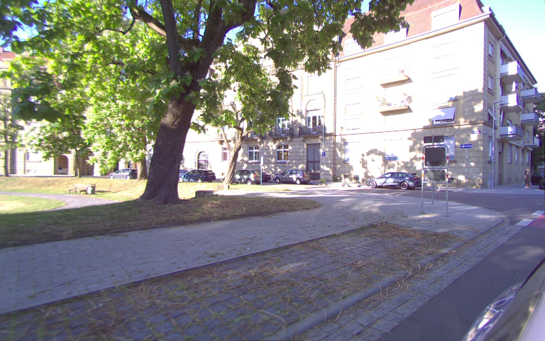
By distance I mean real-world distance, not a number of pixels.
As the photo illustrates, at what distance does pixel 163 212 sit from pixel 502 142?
33724 mm

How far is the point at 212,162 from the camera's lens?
4257 cm

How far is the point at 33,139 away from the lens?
25251 mm

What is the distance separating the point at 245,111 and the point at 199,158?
3342 centimetres

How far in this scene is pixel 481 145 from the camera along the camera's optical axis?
23676 mm

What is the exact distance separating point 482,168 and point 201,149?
114ft

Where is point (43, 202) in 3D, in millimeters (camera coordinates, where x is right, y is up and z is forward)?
(-13294, -2015, 16635)

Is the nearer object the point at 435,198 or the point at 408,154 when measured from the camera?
the point at 435,198

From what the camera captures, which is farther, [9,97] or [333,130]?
[333,130]

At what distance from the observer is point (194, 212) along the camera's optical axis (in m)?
7.30

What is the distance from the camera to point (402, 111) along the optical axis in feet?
93.3

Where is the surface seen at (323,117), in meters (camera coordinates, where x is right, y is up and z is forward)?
(6.07, 5.26, 31.19)

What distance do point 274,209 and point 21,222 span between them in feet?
19.9

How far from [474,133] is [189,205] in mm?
25811

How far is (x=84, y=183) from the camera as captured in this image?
26.3m

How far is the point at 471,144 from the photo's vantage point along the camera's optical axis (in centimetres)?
2189

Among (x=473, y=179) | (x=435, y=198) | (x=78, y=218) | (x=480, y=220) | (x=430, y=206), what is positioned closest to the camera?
(x=78, y=218)

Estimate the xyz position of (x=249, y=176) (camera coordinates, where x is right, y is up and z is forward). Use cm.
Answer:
(-185, -89, 2665)

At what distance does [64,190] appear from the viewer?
80.6 ft

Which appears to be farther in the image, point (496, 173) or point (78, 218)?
point (496, 173)

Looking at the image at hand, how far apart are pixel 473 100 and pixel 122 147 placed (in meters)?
29.3

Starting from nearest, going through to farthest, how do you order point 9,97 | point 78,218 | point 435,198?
point 78,218, point 9,97, point 435,198

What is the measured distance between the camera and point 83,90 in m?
11.5
